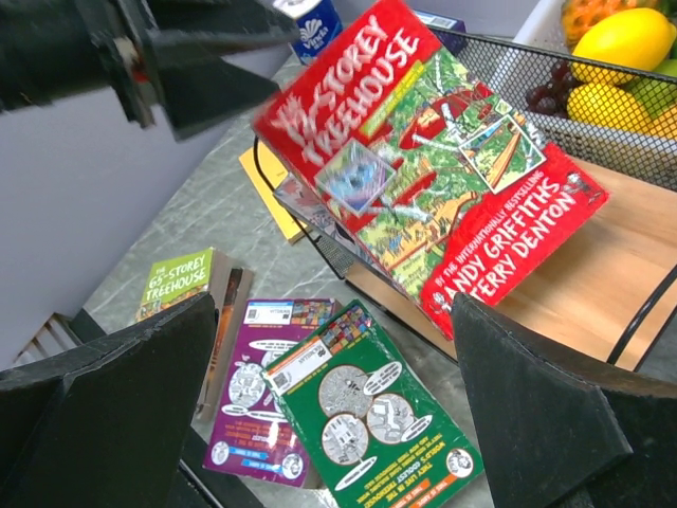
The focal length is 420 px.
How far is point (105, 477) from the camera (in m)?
0.082
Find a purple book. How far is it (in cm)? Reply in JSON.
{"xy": [255, 443], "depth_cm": 43.8}
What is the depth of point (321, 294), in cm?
53.0
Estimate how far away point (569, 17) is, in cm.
46.9
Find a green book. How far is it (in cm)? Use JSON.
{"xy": [382, 441], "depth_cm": 38.5}
